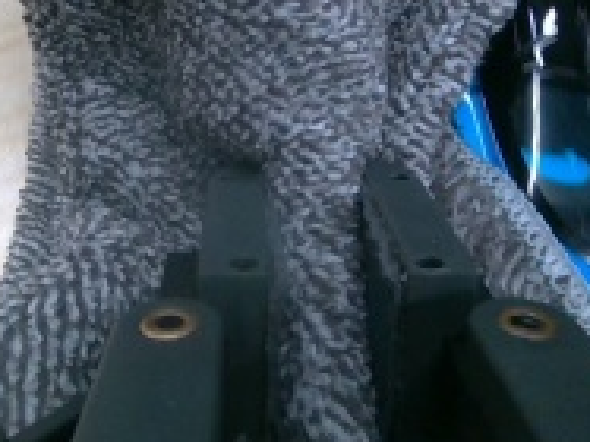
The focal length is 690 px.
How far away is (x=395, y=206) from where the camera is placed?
82 mm

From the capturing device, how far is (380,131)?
9.4 centimetres

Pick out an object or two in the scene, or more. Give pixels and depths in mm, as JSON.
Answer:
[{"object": "grey terry cloth", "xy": [269, 45], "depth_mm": 85}]

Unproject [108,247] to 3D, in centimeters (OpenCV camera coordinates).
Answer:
(-2.6, 0.4, 9.4)

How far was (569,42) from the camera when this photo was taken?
0.126m

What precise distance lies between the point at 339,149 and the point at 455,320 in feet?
0.088

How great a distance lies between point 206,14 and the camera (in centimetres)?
8.4

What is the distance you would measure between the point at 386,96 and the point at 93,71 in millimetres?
42

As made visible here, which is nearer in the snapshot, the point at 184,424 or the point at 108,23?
the point at 184,424

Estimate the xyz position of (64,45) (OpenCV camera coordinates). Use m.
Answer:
(-0.033, -0.025, 0.094)

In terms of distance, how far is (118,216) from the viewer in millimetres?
96

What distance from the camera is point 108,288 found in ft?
0.298

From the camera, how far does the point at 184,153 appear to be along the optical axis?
0.095 meters

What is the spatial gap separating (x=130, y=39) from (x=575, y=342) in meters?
0.067

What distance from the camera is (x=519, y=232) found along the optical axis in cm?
9.0

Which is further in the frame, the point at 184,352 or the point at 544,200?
the point at 544,200

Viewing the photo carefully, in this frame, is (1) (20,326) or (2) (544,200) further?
(2) (544,200)
